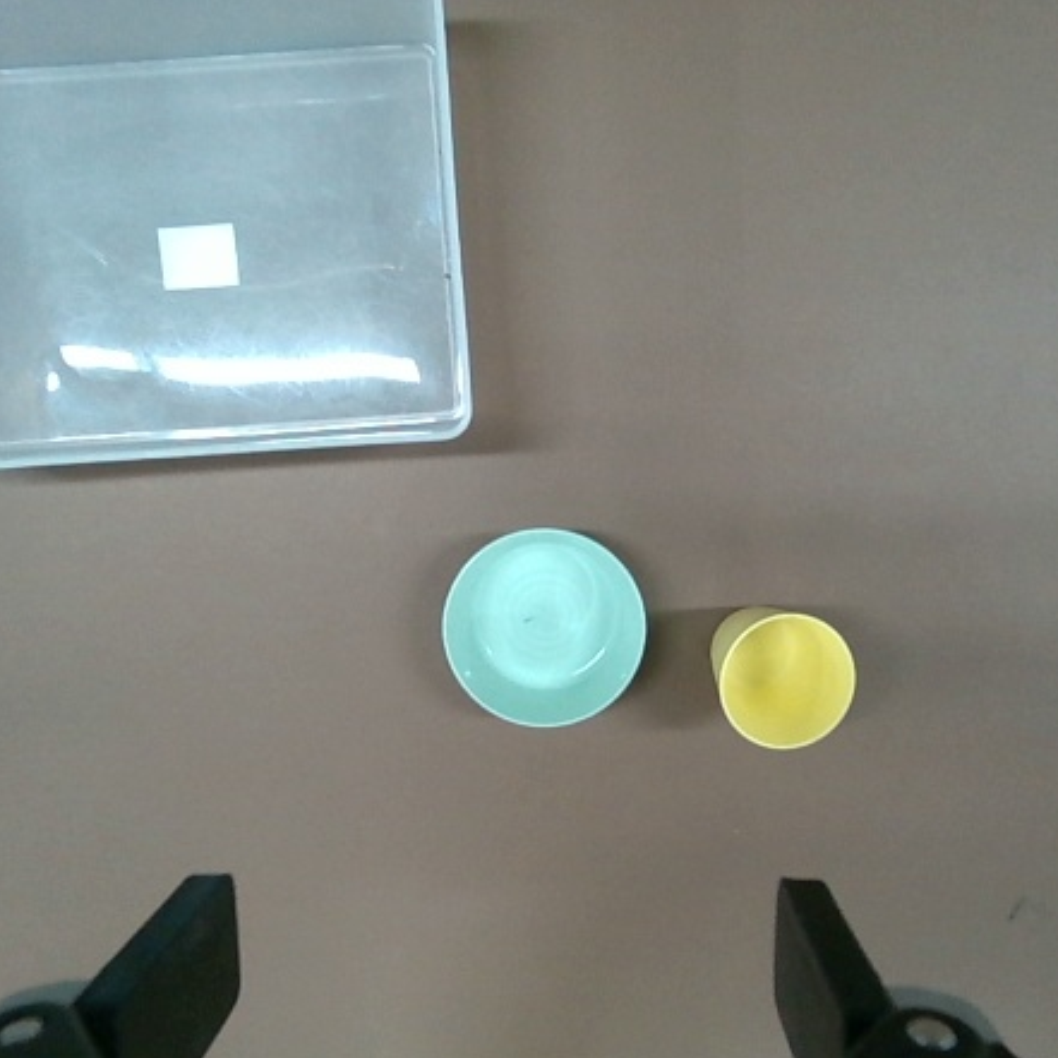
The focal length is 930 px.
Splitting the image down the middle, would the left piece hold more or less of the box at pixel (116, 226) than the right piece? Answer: more
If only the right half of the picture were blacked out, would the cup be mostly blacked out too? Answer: yes
